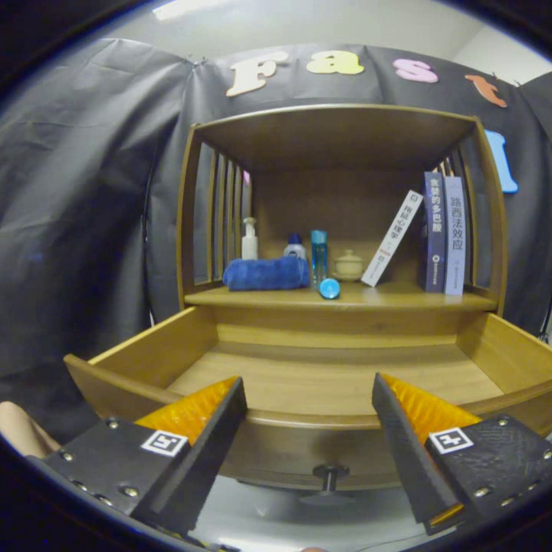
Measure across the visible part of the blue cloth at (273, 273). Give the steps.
Actual size ≈ 16.8 cm
Opposite edges: (223, 276), (309, 272)
Size in pixels = sqrt((309 - 223)^2 + (276 - 272)^2) = 86 px
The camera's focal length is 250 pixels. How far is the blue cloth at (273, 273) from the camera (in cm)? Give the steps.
Distance = focal length * actual size / size in pixels = 250 * 16.8 / 86 = 48.8 cm
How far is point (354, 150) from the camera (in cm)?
51.9
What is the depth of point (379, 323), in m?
0.432
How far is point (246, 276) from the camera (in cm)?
45.8
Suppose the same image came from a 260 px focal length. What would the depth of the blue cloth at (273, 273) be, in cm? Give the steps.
Distance = focal length * actual size / size in pixels = 260 * 16.8 / 86 = 50.8 cm
